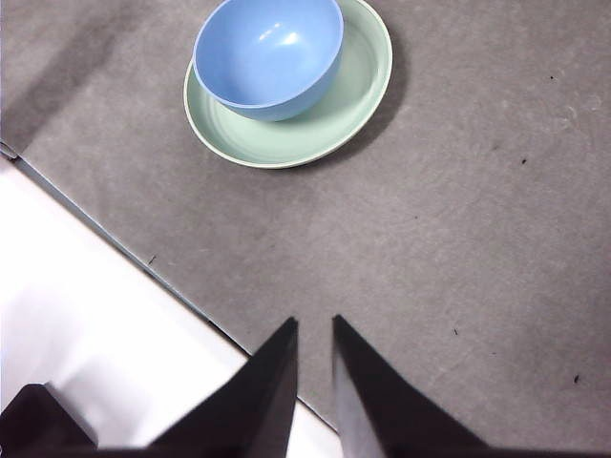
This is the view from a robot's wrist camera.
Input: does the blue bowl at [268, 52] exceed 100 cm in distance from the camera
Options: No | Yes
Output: No
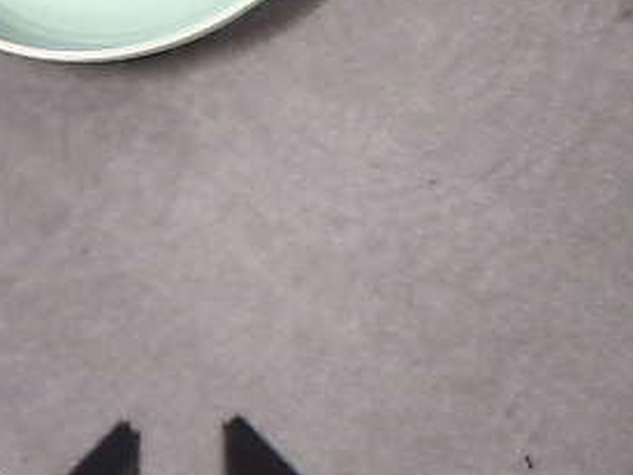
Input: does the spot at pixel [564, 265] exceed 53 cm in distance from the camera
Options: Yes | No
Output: No
